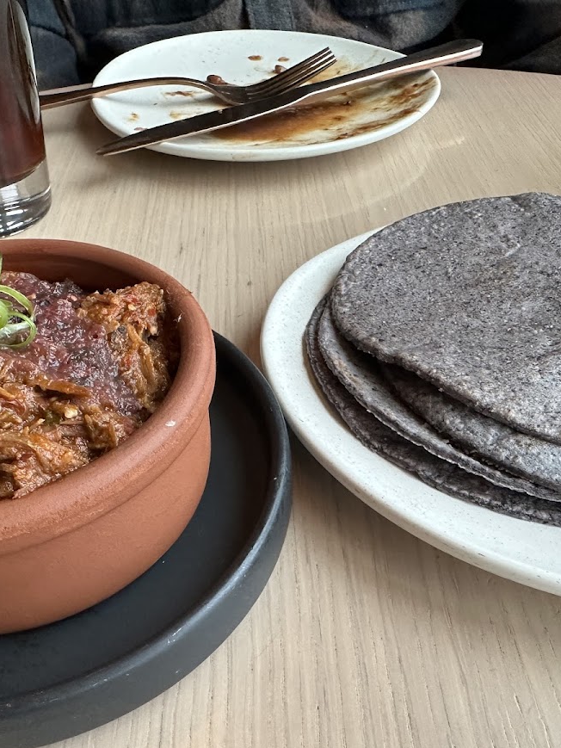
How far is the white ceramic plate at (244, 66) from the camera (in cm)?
49.6
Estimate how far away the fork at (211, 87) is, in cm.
49.6
